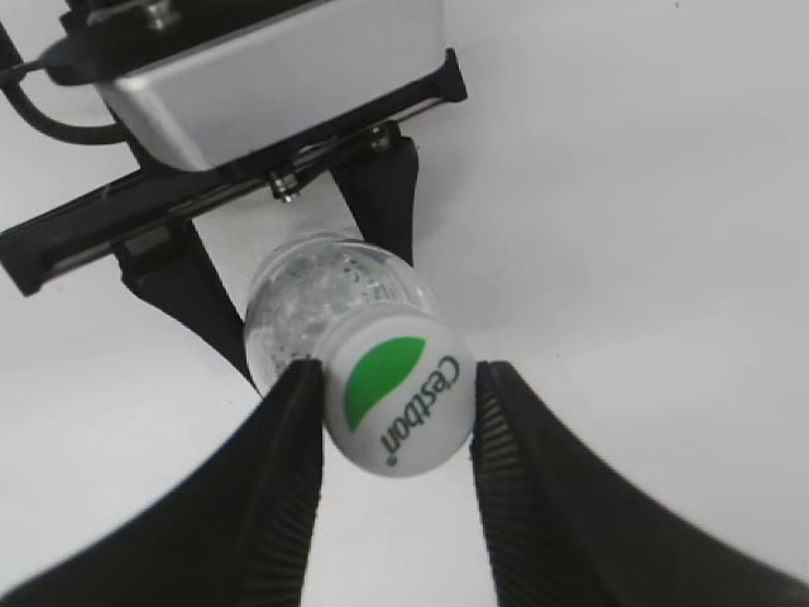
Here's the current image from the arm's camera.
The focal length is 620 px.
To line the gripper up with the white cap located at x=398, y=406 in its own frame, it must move 0.8 cm up.
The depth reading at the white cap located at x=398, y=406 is 10.9 cm.
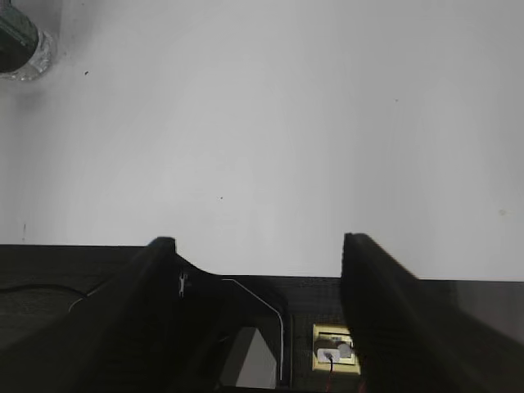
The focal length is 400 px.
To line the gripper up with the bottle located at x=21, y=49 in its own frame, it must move 3.1 cm up.
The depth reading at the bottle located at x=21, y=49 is 35.3 cm.
